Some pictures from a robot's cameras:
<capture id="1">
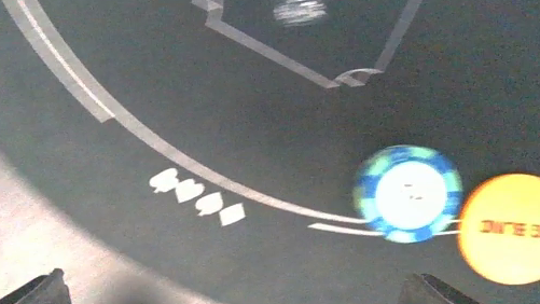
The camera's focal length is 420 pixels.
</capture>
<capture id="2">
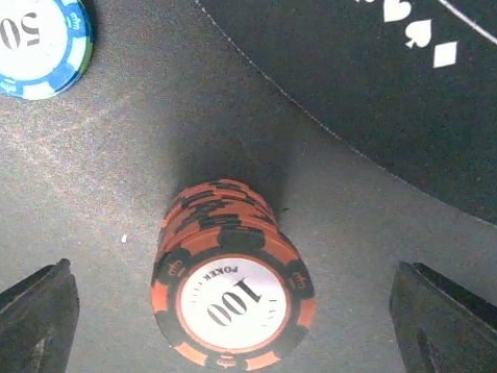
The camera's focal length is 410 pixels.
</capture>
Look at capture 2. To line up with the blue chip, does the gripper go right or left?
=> Left.
